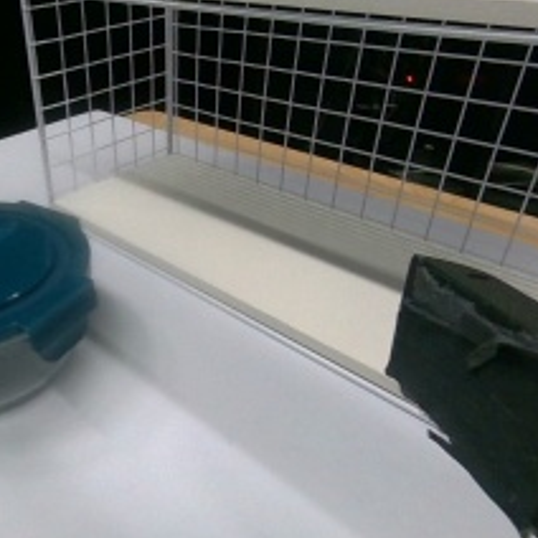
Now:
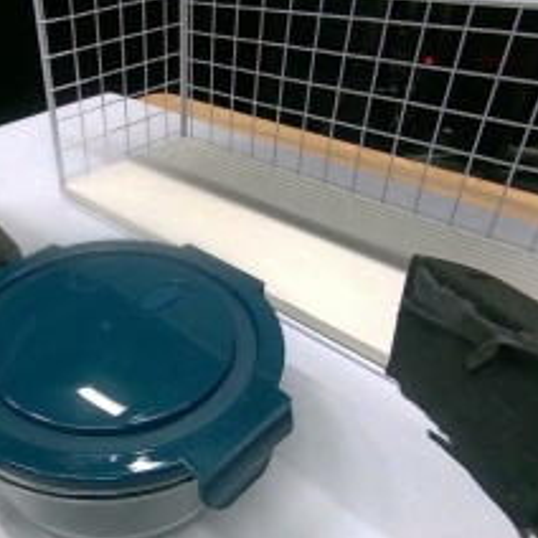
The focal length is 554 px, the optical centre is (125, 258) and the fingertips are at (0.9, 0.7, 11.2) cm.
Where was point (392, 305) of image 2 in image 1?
[370, 315]
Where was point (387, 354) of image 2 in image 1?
[369, 360]
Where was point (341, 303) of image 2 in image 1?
[319, 314]
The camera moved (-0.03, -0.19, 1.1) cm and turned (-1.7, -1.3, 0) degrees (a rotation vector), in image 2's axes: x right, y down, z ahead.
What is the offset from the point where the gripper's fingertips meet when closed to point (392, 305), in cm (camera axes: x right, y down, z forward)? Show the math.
In image 1: (370, 315)
Lens distortion: small
With the camera's turn undone = (370, 315) rotated by (1.7, 1.3, 0) degrees = (385, 299)
Parallax in x = 385 - 392 = -7 px, too small to triangulate
Depth ≈ 32.6 cm
Right of the camera = (x - centre x) · depth / focal length = (392 - 125) · 32.6 / 554 = 15.7 cm
Down from the camera = (y - centre y) · depth / focal length = (305 - 258) · 32.6 / 554 = 2.8 cm
Offset = (right, down, depth) - fingertips = (15.7, 2.8, 32.6) - (0.9, 0.7, 11.2) = (14.8, 2.1, 21.4) cm
Would closing now pinch that exact spot? no
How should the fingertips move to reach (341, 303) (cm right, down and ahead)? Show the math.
In image 1: (319, 314)
Lens distortion: small
With the camera's turn undone = (319, 314) rotated by (1.7, 1.3, 0) degrees = (333, 298)
Parallax in x = 333 - 341 = -8 px, too small to triangulate
Depth ≈ 33.0 cm
Right of the camera = (x - centre x) · depth / focal length = (341 - 125) · 33.0 / 554 = 12.9 cm
Down from the camera = (y - centre y) · depth / focal length = (303 - 258) · 33.0 / 554 = 2.7 cm
Offset = (right, down, depth) - fingertips = (12.9, 2.7, 33.0) - (0.9, 0.7, 11.2) = (12.0, 2.0, 21.8) cm
Would closing now pinch that exact spot? no
